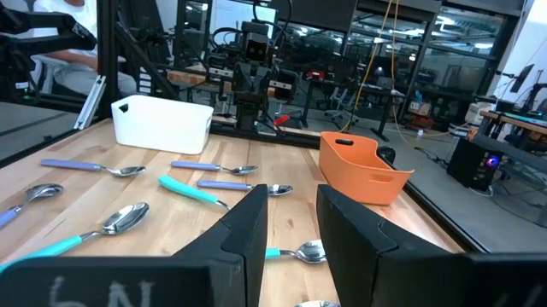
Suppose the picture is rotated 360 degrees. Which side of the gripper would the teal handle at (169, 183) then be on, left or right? left
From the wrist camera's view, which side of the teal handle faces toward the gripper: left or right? right
